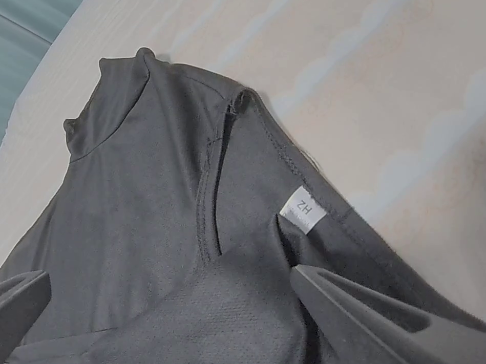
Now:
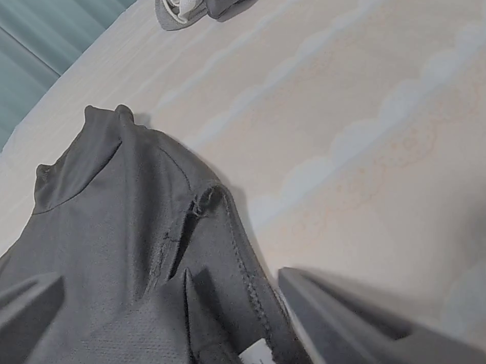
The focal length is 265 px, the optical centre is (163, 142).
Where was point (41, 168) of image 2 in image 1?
[68, 123]
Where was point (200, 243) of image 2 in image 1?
[238, 138]
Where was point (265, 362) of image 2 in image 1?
[306, 201]
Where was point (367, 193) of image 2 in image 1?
[358, 77]
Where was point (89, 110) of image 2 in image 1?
[103, 62]
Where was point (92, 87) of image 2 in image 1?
[96, 43]
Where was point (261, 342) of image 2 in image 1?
[301, 188]
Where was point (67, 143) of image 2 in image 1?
[87, 96]
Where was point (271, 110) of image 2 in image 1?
[277, 31]
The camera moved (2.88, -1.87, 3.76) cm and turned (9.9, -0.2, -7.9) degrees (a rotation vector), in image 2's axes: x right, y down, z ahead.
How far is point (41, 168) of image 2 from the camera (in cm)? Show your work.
In image 1: (68, 123)
Lens distortion: too large to triangulate
Depth ≈ 34.9 cm
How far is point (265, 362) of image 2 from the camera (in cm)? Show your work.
In image 1: (306, 201)
Lens distortion: too large to triangulate
Depth ≈ 7.4 cm
